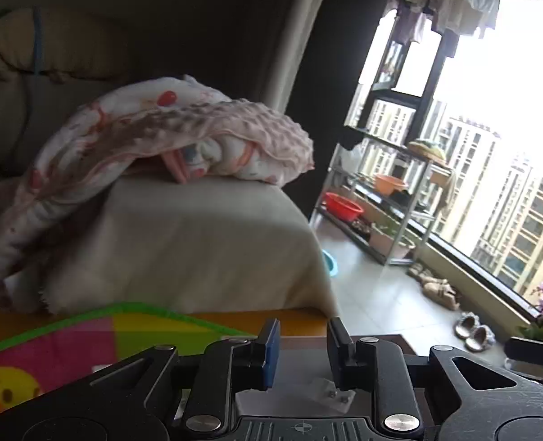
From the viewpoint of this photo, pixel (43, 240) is 0.35 metres away.
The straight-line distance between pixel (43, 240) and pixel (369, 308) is 1.51 metres.
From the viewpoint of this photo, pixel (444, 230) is 2.24 metres away.
